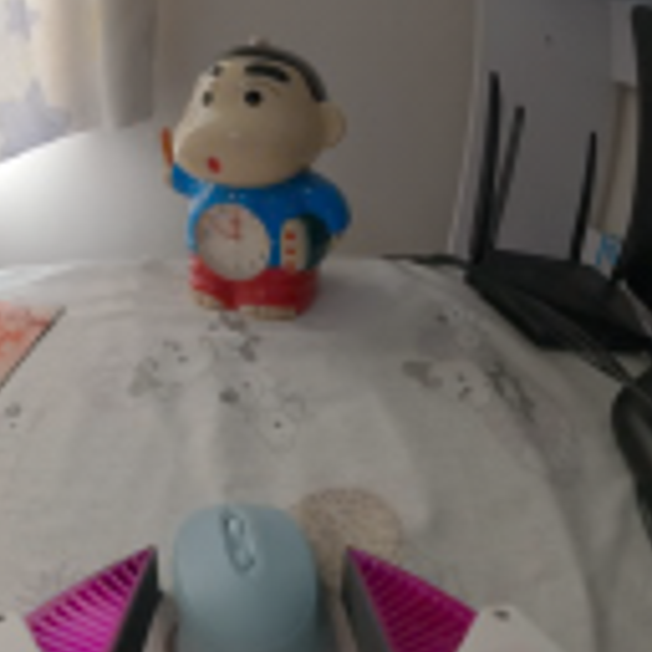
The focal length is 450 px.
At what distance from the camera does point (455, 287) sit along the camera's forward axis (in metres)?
0.450

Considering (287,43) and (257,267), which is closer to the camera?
(257,267)

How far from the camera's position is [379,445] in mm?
259

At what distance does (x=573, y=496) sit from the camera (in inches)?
9.40

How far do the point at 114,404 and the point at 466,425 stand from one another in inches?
9.10

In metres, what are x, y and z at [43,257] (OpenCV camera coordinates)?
(-0.475, -0.134, 0.649)

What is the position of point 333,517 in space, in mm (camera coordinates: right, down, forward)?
(6, 96, 213)

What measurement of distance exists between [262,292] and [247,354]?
59mm

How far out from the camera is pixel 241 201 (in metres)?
0.313

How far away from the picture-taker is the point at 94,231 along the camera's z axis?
645 millimetres

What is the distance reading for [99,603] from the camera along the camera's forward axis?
9.3cm

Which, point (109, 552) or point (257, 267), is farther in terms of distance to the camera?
point (257, 267)

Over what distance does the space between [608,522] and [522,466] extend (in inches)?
3.01

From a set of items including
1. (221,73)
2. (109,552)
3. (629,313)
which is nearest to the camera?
(109,552)

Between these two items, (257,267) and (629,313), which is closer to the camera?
(257,267)

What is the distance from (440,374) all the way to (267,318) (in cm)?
14.3

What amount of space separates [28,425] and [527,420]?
34.1 centimetres

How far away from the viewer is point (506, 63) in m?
0.521

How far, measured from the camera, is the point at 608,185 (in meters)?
0.640

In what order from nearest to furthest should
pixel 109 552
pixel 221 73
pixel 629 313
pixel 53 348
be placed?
pixel 109 552, pixel 221 73, pixel 53 348, pixel 629 313

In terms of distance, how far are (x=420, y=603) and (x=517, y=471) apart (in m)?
0.174

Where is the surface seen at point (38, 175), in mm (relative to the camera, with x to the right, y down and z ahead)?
(-444, -261, 578)

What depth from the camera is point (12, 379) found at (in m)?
0.265
